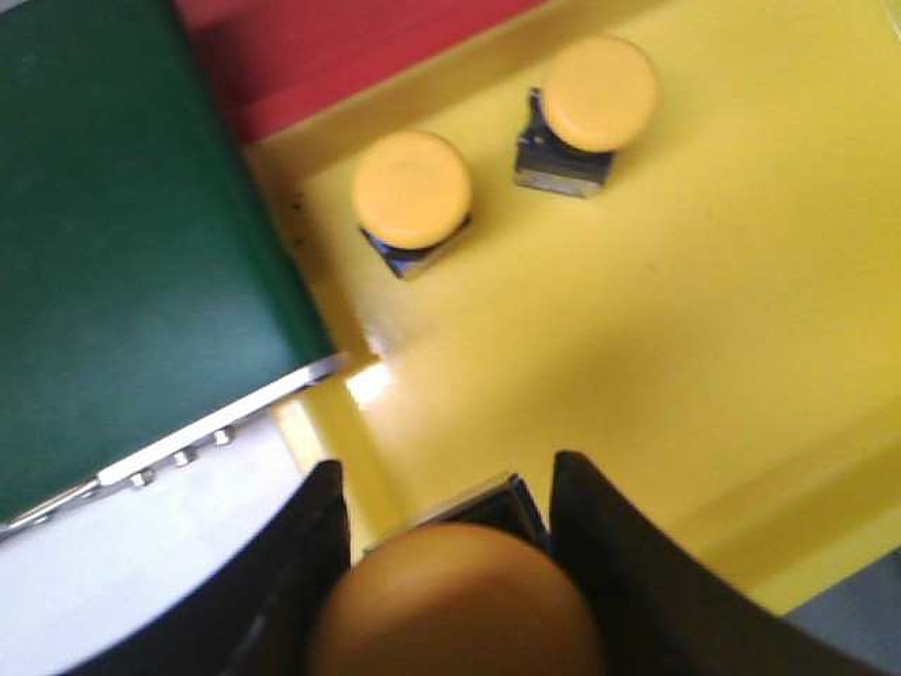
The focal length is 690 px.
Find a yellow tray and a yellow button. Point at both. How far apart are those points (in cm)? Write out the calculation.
Yellow tray: pixel (690, 324), depth ≈ 29.1 cm
Yellow button: pixel (411, 182), depth ≈ 21.7 cm
Gap across the image ≈ 12.2 cm
Depth gap = 29.1 − 21.7 = 7.4 cm
Distance = √(gap across the image² + depth gap²) = √(12.2² + 7.4²) = 14.3 cm
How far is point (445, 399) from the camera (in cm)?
28.6
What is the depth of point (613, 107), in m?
0.22
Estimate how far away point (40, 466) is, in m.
0.22
